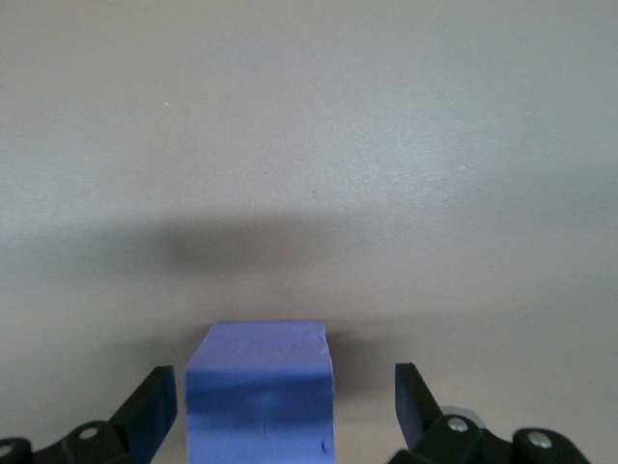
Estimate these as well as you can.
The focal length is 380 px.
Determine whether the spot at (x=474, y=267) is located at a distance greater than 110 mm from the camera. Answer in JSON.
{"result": true}
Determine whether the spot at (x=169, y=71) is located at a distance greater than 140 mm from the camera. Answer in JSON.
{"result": true}
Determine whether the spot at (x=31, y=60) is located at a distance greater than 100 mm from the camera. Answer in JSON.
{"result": true}
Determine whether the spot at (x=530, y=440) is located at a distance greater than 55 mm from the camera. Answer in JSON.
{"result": true}
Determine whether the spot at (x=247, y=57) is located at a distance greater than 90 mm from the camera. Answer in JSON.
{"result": true}
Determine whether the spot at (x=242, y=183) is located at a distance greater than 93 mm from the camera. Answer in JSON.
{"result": true}
